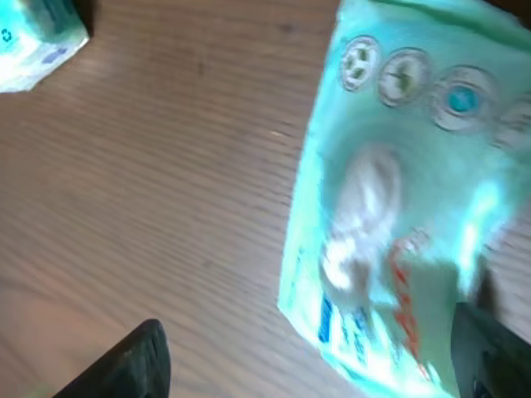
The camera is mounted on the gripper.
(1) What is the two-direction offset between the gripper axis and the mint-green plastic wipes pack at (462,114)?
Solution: 3.5 centimetres to the right and 4.5 centimetres up
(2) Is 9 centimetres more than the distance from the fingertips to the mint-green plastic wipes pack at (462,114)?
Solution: yes
